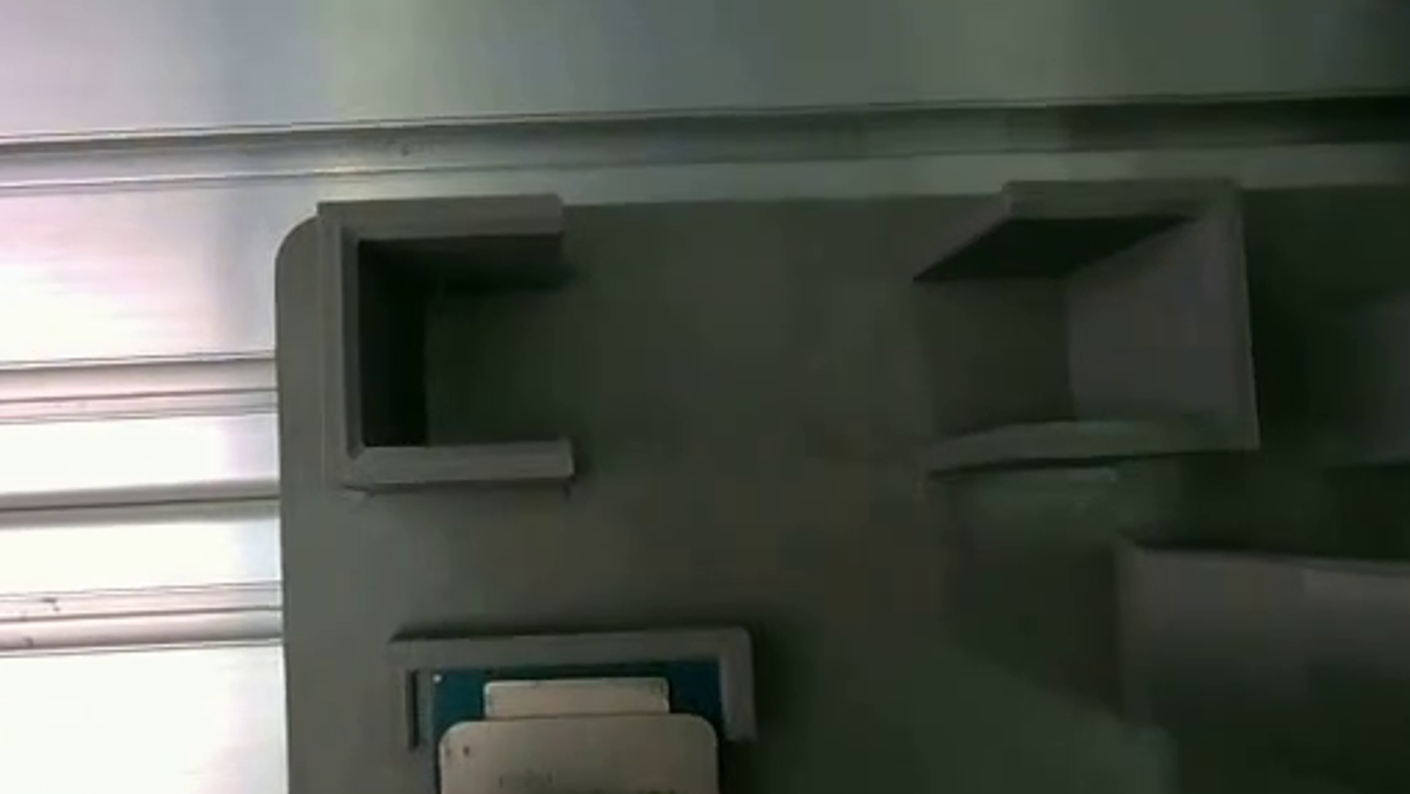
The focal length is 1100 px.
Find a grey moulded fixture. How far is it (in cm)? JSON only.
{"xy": [1086, 309], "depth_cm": 18.0}
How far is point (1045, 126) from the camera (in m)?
0.197
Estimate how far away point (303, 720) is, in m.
0.181
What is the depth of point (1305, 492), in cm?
18.7
